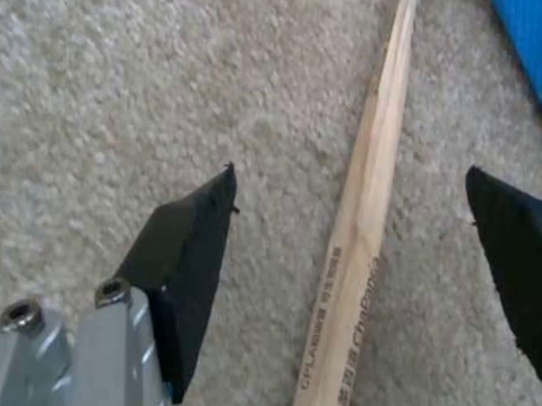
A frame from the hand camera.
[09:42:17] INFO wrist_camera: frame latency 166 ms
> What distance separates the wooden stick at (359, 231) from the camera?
0.132 m.
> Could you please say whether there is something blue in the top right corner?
Yes, there is
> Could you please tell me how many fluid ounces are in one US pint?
16 US fluid ounces
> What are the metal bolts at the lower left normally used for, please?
Fastening parts together
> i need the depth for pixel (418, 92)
0.167 m.
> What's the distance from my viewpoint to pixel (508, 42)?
0.180 m.
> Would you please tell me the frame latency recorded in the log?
The recorded frame latency is 166 ms.
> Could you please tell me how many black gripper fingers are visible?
Two
